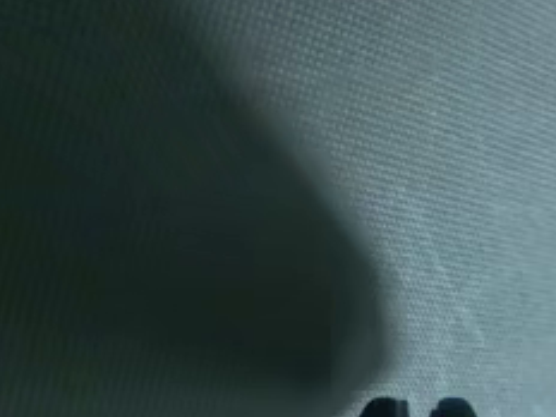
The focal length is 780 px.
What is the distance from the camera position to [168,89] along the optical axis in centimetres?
7.6

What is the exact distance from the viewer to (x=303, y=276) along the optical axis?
3.55 inches

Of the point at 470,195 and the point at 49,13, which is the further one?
the point at 470,195

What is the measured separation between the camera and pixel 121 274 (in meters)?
0.080

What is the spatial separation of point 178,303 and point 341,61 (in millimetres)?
31

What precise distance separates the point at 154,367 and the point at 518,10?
2.30 inches

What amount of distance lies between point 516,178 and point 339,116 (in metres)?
0.030

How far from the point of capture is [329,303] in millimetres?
93

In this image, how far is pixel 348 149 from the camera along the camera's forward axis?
87 mm

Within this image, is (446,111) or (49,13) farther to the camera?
(446,111)

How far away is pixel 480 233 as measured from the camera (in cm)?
10.1

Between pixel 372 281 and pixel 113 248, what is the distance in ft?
0.104

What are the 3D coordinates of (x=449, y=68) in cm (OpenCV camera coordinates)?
(2.0, -1.7, 9.0)

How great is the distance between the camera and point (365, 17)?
82 mm

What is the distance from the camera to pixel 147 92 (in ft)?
0.246

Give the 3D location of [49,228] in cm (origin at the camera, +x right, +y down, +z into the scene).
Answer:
(-2.0, 0.2, 7.6)

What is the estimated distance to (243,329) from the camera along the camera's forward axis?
0.292ft

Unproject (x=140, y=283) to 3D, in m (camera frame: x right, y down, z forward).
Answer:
(-0.013, 0.007, 0.082)

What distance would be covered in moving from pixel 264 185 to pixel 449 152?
0.082 ft

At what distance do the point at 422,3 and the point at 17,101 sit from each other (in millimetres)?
43
